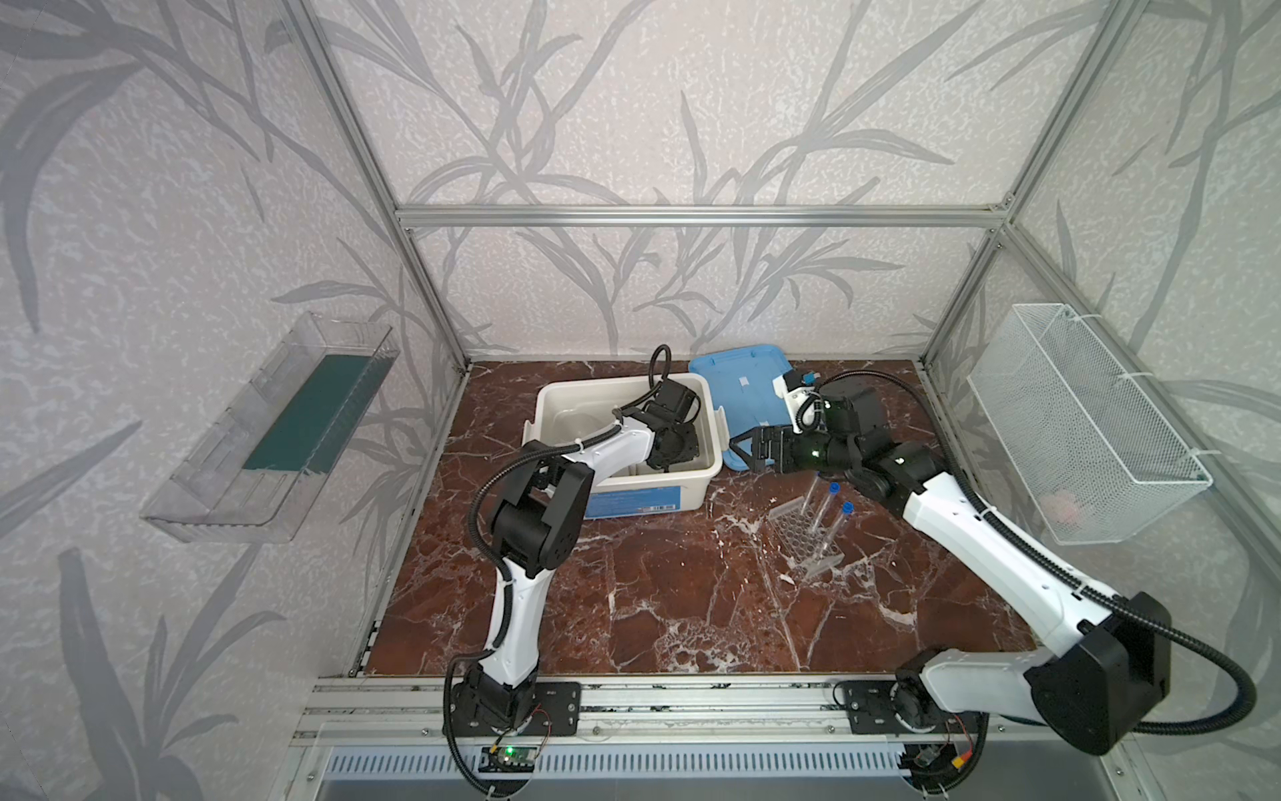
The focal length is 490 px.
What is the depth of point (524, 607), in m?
0.590
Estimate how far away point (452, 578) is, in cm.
89.0
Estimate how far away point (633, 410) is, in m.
0.775
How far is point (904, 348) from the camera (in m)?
1.269
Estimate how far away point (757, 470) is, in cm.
69.5
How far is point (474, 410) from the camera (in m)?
1.143
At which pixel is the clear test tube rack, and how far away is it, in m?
(803, 541), 0.909 m
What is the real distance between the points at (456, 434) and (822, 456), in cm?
81.6
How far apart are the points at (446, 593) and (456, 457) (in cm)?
29.1
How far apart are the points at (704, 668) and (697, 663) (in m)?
0.014
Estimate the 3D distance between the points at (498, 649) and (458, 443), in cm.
57.0
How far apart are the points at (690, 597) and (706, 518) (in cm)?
15.4
